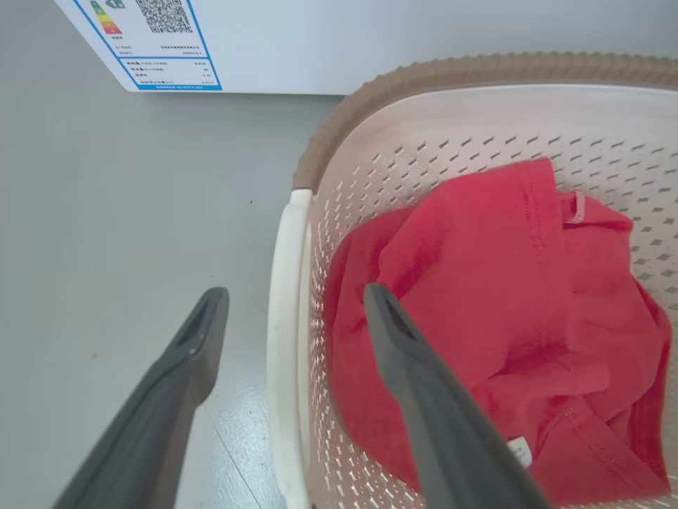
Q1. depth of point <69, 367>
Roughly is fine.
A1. Depth: 26 cm.

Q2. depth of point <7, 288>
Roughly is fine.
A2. Depth: 27 cm.

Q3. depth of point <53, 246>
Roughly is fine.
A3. Depth: 28 cm.

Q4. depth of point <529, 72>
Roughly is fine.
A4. Depth: 17 cm.

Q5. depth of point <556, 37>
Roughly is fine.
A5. Depth: 23 cm.

